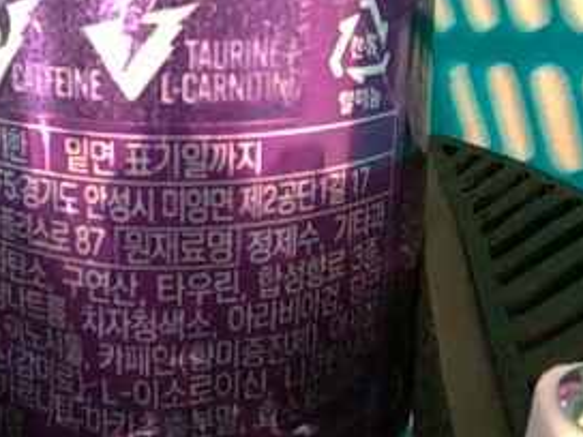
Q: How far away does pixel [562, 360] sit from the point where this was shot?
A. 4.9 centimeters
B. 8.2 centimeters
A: B. 8.2 centimeters
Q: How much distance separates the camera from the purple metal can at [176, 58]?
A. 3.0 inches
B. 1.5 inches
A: A. 3.0 inches
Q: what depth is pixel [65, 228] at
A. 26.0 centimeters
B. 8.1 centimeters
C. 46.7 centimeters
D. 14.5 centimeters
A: B. 8.1 centimeters
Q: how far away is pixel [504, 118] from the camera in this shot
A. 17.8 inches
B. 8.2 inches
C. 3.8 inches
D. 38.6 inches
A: B. 8.2 inches
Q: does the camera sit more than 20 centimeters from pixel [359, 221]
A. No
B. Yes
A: A. No
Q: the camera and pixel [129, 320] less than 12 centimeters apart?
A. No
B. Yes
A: B. Yes
